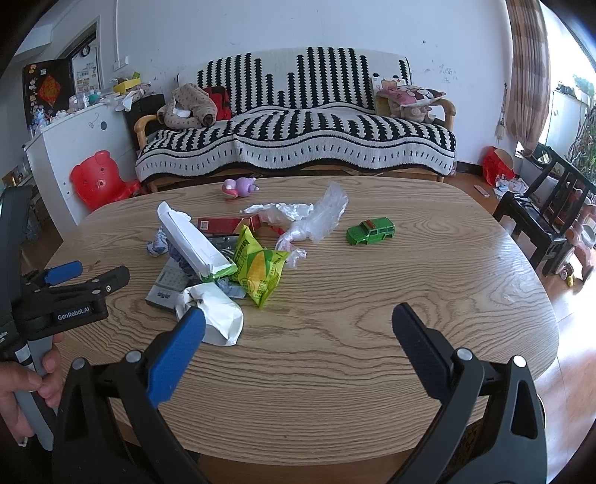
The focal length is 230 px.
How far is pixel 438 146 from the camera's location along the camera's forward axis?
0.86 meters

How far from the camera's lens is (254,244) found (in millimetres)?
275

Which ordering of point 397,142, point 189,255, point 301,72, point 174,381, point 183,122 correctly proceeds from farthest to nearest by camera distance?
point 301,72
point 183,122
point 397,142
point 189,255
point 174,381

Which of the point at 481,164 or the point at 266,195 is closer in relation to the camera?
the point at 266,195

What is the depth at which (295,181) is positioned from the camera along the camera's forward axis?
51.6 centimetres

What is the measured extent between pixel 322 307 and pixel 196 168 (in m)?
0.97

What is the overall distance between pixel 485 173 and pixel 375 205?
2.02m

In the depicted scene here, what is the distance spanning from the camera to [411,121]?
925 mm

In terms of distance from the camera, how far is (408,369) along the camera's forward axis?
0.633 ft

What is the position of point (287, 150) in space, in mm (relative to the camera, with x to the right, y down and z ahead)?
(-51, -396, 920)

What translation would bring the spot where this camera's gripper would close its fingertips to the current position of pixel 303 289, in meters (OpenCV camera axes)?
(0.004, 0.022, 0.156)

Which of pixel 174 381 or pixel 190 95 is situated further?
pixel 190 95

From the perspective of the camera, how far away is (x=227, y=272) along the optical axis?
247mm

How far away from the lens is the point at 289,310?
263 millimetres

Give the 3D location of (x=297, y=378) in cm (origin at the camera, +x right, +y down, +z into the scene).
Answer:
(-0.1, 13.3, 19.9)

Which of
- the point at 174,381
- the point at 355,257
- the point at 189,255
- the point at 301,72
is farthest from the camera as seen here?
the point at 301,72

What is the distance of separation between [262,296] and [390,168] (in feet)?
3.00

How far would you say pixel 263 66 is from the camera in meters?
1.13

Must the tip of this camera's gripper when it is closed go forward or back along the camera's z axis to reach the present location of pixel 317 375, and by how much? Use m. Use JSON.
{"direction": "forward", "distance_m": 0.071}

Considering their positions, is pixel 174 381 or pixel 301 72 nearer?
pixel 174 381

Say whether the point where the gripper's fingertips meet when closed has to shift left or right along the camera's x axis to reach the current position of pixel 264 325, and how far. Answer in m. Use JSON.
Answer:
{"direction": "left", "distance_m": 0.040}

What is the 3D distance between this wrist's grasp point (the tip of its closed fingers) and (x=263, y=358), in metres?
0.13

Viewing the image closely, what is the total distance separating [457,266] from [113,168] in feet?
5.32

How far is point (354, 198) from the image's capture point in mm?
447

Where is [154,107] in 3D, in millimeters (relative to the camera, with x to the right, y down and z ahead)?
(-1075, -1014, 1213)

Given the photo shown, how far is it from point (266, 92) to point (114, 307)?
1.41 metres

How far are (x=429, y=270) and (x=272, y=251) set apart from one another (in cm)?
22.5
